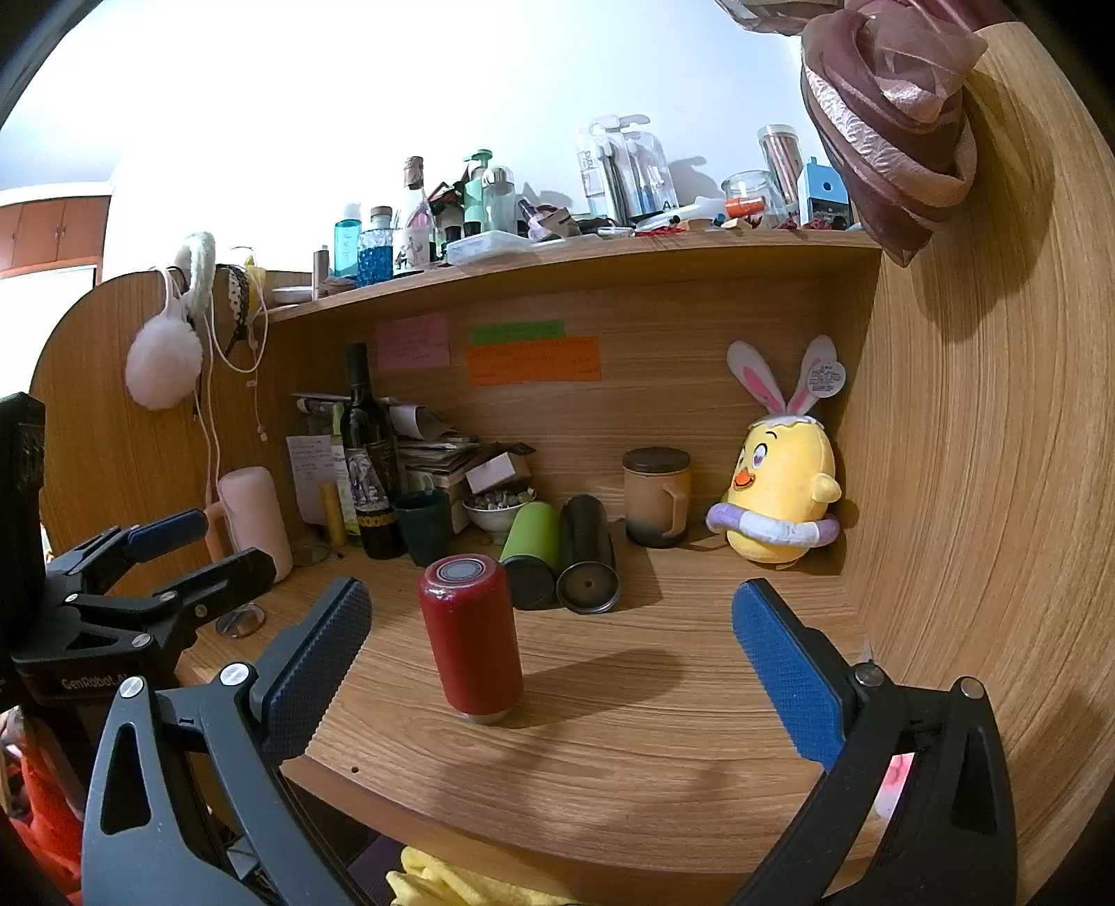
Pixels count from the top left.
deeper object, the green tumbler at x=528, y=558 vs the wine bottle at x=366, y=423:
The wine bottle.
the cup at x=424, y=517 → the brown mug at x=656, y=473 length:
29.1 cm.
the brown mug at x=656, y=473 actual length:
13.2 cm.
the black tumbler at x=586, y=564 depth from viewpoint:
41.6 cm.
